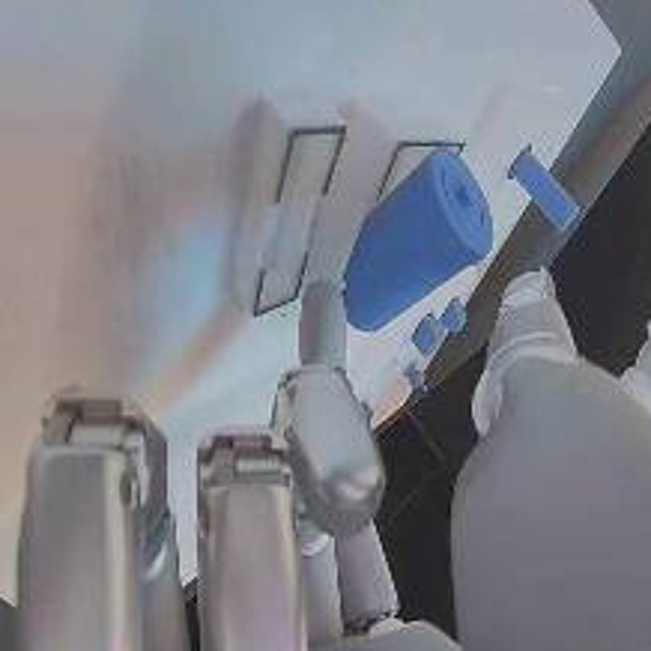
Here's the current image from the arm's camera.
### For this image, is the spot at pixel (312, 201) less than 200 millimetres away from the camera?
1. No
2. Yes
2. Yes

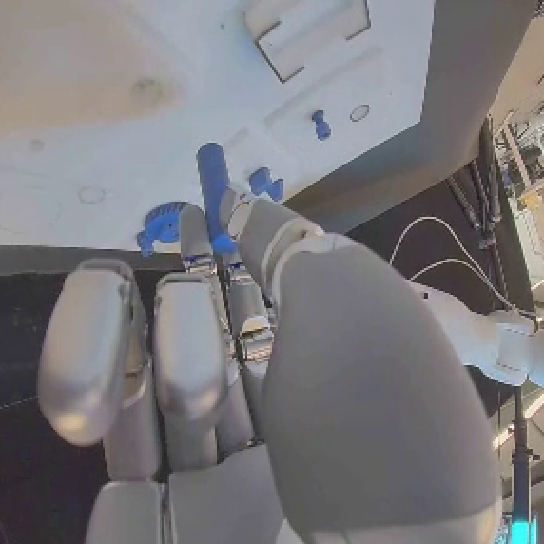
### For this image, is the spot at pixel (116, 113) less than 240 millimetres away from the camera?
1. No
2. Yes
2. Yes

